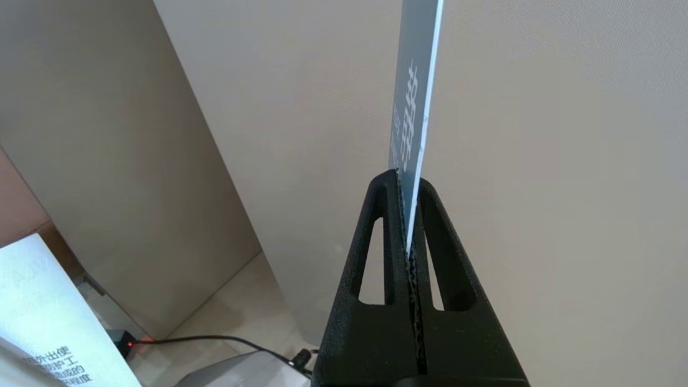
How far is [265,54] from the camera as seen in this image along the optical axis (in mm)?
452

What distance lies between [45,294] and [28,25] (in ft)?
2.09

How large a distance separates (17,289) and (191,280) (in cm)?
85.9

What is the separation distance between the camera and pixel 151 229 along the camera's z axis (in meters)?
0.92

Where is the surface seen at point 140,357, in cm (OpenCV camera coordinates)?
(-50.0, 40.3, 98.7)

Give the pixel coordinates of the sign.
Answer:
(415, 92)

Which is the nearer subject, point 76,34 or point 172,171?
point 76,34

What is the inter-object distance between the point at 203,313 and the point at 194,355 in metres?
0.12

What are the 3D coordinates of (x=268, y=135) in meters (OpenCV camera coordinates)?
(-0.099, -0.076, 0.536)

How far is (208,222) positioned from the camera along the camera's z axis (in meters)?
1.04

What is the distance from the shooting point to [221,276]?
3.651 feet

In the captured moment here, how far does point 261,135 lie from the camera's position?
543mm

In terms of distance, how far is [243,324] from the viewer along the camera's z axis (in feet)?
3.34

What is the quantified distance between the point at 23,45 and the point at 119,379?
65.1cm

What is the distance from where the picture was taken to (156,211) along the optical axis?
0.92m

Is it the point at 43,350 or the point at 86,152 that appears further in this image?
the point at 86,152

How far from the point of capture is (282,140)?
1.753ft

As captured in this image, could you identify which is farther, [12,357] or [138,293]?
[138,293]
